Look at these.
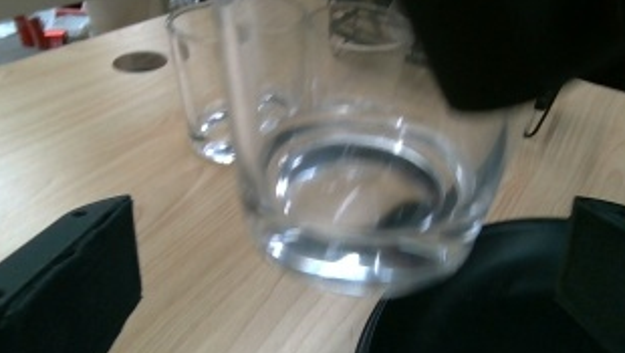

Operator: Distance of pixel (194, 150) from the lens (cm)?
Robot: 30.0 cm
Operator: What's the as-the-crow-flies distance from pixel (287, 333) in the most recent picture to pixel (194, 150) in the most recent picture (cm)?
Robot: 15.4 cm
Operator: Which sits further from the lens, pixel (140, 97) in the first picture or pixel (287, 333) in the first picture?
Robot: Pixel (140, 97) in the first picture
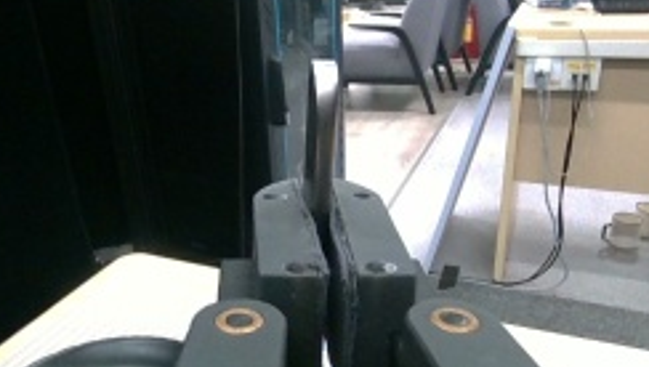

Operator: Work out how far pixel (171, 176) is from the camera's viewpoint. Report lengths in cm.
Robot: 158.5 cm
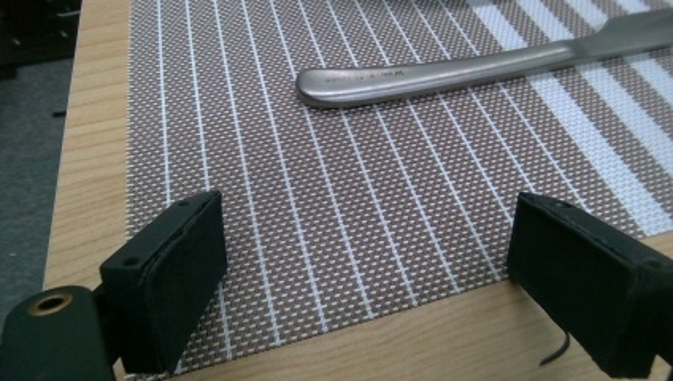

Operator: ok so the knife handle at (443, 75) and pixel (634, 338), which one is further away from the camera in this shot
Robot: The knife handle at (443, 75)
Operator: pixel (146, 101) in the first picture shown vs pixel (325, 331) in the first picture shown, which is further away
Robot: Pixel (146, 101) in the first picture shown
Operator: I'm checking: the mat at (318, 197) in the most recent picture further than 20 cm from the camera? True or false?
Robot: False
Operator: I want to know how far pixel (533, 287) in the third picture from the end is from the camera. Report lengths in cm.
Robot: 20.3 cm
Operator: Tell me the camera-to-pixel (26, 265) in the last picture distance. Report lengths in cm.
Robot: 74.6 cm
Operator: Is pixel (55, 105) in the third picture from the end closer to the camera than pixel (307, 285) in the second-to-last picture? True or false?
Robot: False
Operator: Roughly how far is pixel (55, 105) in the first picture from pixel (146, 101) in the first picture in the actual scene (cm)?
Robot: 6.8 cm
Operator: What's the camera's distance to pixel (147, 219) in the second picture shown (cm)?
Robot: 161.8 cm
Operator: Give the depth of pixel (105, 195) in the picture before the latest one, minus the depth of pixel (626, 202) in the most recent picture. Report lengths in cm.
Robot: 146.2 cm
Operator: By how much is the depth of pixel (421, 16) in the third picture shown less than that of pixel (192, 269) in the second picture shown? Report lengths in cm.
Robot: 48.4 cm
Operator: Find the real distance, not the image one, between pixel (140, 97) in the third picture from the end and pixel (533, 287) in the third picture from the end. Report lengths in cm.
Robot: 30.9 cm
